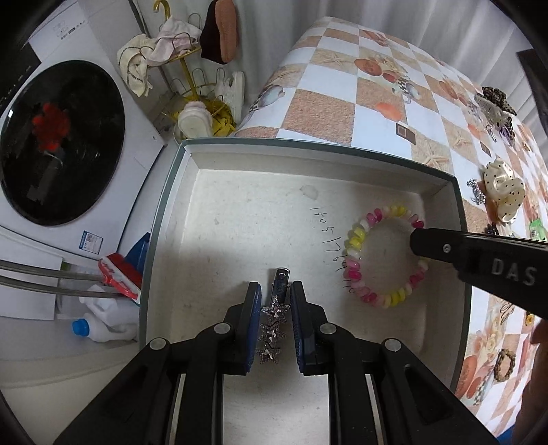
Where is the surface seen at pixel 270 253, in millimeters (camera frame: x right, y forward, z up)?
(-4, 137, -13)

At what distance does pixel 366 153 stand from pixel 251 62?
80.3cm

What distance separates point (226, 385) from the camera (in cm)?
11.4

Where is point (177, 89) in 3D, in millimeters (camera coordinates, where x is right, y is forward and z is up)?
(-555, 890, 816)

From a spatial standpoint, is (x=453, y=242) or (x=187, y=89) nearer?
(x=453, y=242)

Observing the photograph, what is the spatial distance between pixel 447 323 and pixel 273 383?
13.7 cm

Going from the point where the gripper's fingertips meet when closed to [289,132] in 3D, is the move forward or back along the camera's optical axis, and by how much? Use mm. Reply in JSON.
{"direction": "forward", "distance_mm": 38}

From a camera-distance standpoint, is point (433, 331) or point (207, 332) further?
point (433, 331)

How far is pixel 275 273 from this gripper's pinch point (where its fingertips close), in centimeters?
1.0

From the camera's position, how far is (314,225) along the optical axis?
5.57 inches

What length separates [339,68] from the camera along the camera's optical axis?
202 millimetres

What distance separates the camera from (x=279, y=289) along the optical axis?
4.95 inches

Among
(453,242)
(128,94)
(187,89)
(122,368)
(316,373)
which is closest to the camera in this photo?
(316,373)

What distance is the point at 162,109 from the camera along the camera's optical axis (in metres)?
0.922

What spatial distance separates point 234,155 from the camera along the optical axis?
140 mm

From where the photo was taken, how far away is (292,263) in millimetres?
135

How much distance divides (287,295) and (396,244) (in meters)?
0.087

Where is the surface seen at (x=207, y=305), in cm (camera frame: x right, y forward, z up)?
(-4.6, 13.0, -4.8)

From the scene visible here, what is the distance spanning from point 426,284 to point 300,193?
0.121 m

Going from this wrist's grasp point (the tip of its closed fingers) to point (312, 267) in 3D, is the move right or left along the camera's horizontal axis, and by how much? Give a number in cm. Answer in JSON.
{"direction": "right", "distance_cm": 2.4}

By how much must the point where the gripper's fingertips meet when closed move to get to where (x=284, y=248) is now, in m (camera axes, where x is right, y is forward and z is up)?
(0.006, 0.007, 0.025)

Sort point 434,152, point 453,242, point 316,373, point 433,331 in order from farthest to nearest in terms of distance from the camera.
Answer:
point 434,152 > point 433,331 > point 453,242 > point 316,373

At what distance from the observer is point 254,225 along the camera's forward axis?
143 mm

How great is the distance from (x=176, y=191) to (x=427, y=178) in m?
0.181

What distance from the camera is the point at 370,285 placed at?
129mm

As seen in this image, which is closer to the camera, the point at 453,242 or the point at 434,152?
the point at 453,242

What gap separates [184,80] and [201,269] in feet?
3.635
